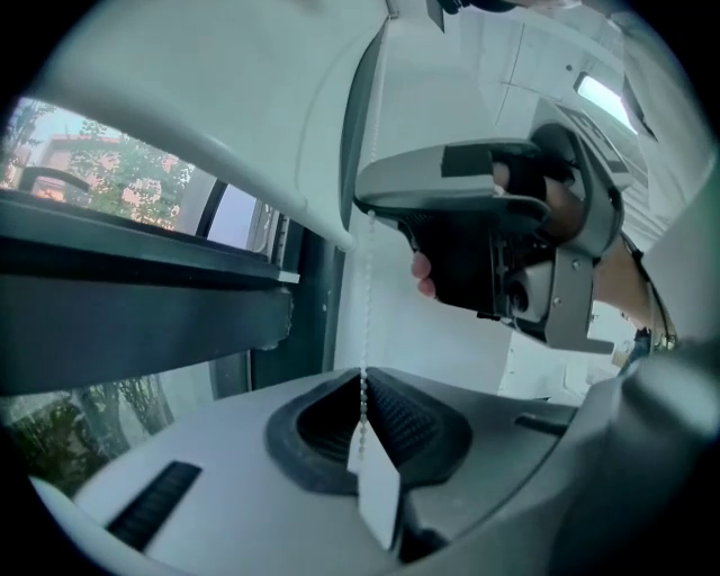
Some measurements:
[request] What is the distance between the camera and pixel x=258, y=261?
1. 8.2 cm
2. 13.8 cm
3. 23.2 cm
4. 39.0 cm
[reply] 2
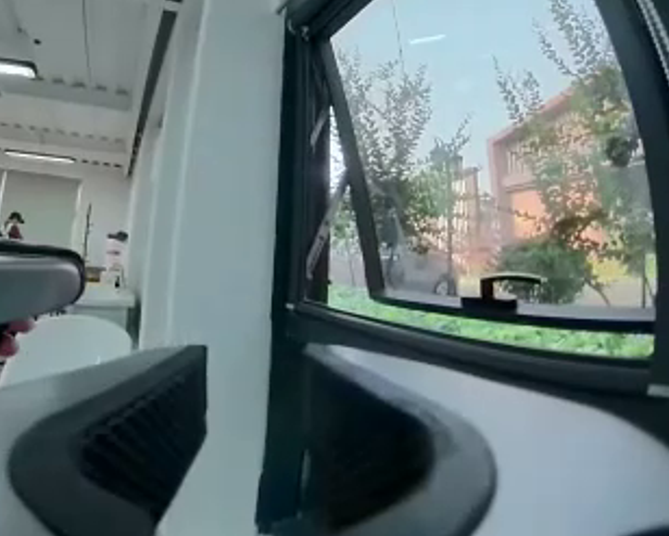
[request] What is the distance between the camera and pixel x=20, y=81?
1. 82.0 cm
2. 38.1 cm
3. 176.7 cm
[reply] 3
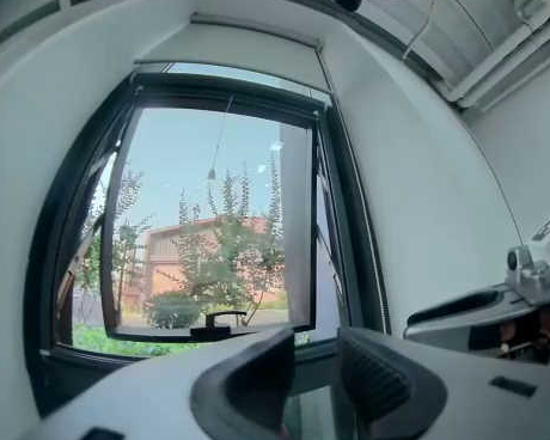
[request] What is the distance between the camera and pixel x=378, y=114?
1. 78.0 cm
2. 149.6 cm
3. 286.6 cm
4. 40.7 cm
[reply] 4
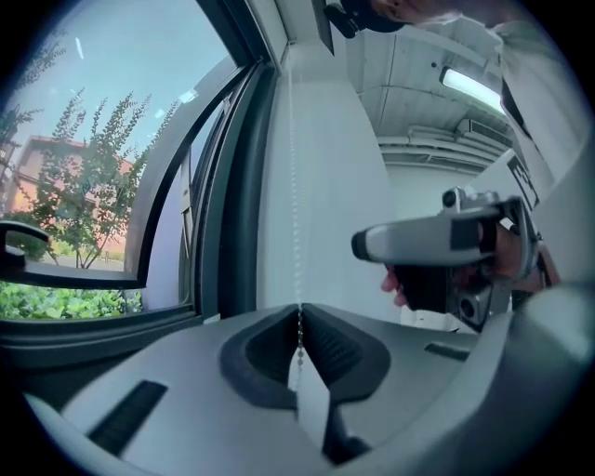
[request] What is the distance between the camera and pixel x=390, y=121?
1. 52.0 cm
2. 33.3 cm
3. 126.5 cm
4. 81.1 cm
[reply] 3
